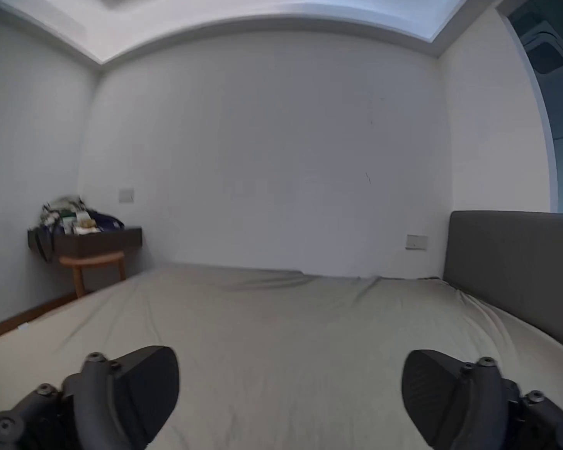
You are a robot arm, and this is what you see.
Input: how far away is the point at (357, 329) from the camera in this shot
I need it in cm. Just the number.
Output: 68.2
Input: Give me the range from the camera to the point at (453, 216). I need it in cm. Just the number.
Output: 120.7
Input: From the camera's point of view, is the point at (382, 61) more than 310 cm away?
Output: no
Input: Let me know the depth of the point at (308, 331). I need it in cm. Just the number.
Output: 67.0
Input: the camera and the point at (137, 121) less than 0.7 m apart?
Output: no
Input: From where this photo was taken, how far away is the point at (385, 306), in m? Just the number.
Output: 0.868
